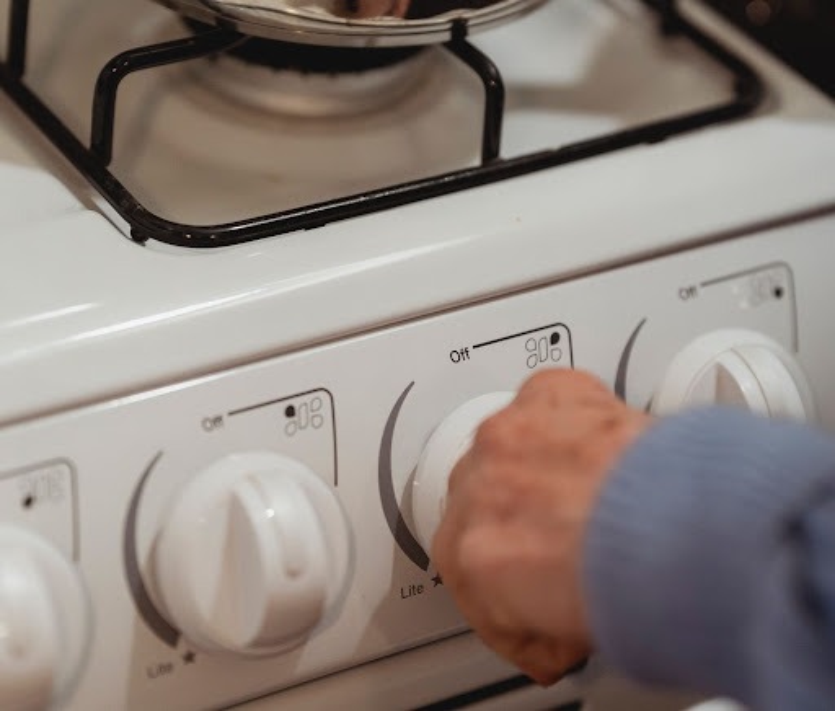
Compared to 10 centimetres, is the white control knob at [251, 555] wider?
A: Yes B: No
B
